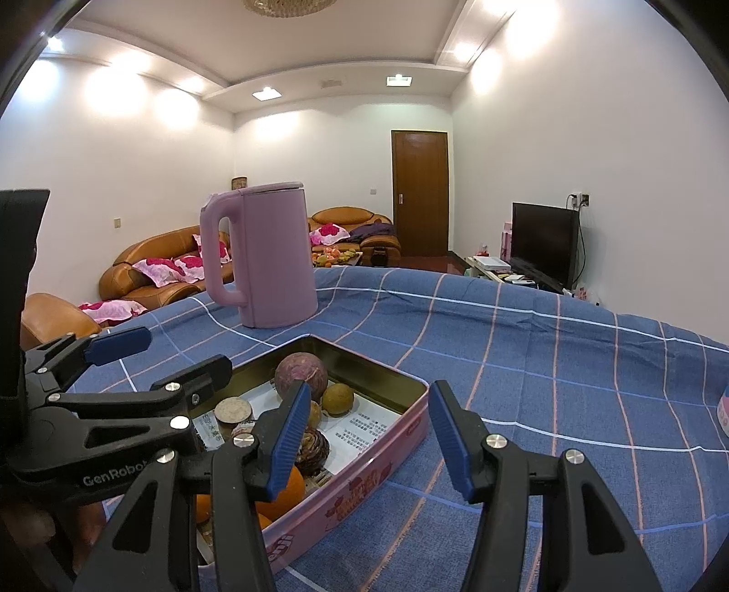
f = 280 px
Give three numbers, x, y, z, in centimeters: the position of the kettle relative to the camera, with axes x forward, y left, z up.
(39.8, 13.8, 3.0)
